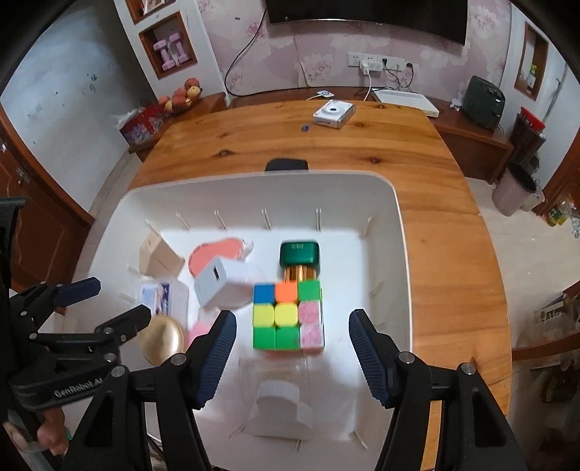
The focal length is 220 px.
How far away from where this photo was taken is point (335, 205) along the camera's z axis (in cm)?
22.2

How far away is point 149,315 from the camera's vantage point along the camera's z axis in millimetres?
144

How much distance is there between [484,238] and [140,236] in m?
0.479

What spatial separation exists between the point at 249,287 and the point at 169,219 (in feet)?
0.542

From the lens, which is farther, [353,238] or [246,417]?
[353,238]

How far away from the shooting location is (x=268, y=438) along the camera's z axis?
16.2 centimetres

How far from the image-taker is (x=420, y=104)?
81.6 centimetres

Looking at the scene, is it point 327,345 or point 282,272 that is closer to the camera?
point 327,345

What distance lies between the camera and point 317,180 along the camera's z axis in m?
0.197

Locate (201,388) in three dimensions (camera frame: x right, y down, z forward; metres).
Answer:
(-0.032, 0.047, 0.064)

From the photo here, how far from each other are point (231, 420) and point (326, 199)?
0.245 meters

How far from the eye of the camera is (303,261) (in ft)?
0.672

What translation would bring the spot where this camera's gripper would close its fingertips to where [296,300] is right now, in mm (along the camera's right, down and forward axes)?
(1, -2, 43)

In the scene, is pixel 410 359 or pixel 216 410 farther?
pixel 216 410

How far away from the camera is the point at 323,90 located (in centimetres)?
102.5

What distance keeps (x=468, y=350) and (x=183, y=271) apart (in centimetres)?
35.3

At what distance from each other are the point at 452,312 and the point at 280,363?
194mm

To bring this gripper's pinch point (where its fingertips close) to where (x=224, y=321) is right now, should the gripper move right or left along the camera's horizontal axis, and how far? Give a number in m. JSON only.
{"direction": "left", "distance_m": 0.034}

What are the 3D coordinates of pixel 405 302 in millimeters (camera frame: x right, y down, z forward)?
(75, 31, 135)

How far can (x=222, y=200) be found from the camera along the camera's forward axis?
23.3cm

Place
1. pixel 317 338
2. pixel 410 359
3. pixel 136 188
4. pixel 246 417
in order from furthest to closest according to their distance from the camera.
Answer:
pixel 136 188
pixel 246 417
pixel 317 338
pixel 410 359

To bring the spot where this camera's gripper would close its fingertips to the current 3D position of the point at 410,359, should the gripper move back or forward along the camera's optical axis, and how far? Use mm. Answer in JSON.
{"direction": "back", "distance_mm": 58}

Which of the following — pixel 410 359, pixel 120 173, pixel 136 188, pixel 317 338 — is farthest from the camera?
pixel 120 173

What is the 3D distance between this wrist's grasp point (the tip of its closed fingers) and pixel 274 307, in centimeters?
4.9

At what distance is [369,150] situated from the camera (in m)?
0.321

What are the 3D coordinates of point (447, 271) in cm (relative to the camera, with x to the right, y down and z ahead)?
(18.1, 1.9, 21.7)

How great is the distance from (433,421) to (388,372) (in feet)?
0.600
